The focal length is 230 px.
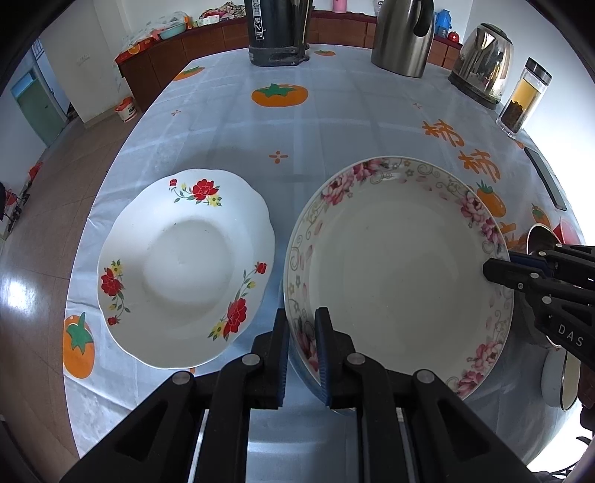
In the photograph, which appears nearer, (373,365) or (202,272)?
(373,365)

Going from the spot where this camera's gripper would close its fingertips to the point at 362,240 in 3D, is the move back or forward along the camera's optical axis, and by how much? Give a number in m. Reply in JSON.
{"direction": "forward", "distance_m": 0.021}

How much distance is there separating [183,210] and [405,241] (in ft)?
0.661

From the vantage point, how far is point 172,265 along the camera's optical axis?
188mm

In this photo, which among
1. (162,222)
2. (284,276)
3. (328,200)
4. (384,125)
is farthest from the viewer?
(384,125)

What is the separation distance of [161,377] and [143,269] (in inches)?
4.05

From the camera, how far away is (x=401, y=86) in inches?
12.74

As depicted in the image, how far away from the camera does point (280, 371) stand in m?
0.075

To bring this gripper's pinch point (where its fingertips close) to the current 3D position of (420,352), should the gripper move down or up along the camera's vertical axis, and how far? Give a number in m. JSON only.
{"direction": "down", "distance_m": 0.033}

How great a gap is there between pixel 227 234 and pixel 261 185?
0.063m

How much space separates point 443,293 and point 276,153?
0.218m

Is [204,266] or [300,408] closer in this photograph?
[300,408]

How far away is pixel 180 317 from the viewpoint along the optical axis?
169 mm

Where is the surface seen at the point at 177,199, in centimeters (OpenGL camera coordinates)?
(-12.2, 5.6, -19.9)

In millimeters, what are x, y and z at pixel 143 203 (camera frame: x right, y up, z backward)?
(-158, 53, -187)

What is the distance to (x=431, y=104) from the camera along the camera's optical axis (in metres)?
0.301

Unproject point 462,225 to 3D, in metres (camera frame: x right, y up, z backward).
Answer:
(0.132, 0.025, -0.150)

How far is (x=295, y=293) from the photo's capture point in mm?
122

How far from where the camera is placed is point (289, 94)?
0.296 meters

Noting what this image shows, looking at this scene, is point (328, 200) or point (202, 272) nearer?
point (328, 200)

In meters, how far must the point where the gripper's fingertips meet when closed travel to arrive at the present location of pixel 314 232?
0.050

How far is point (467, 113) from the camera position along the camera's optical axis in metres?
0.305

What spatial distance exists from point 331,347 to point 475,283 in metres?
0.139

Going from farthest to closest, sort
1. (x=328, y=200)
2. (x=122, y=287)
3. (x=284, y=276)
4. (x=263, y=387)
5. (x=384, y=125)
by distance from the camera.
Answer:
1. (x=384, y=125)
2. (x=122, y=287)
3. (x=328, y=200)
4. (x=284, y=276)
5. (x=263, y=387)

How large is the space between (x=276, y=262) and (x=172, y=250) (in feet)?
0.335

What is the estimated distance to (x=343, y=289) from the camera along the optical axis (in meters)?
0.143

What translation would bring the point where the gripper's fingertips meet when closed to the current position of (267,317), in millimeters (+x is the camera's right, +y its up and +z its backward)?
(-25, -13, -41)
